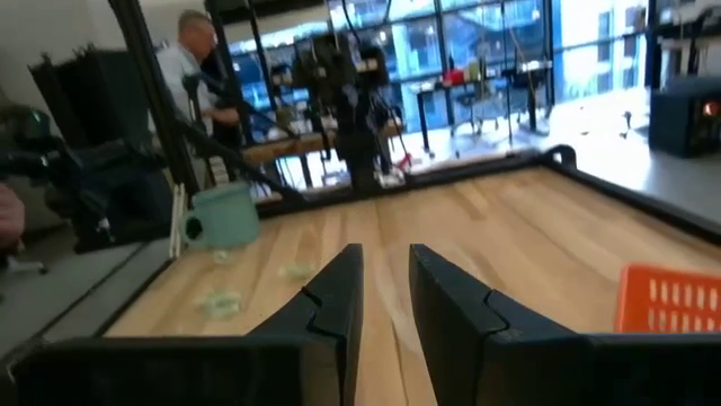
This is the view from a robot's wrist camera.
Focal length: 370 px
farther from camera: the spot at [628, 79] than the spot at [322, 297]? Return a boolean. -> true
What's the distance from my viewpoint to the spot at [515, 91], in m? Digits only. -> 3.74
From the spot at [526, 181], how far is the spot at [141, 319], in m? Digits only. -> 0.66
